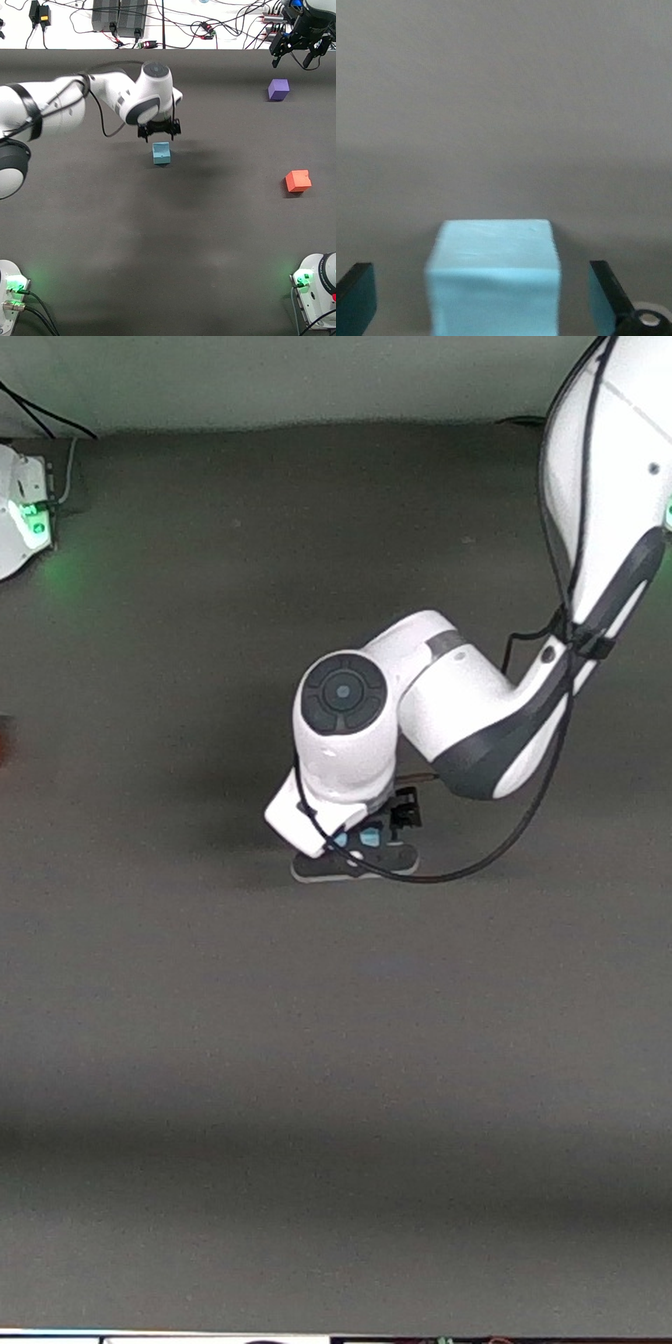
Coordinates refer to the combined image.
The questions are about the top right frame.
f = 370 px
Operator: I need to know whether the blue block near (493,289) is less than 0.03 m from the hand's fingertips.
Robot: yes
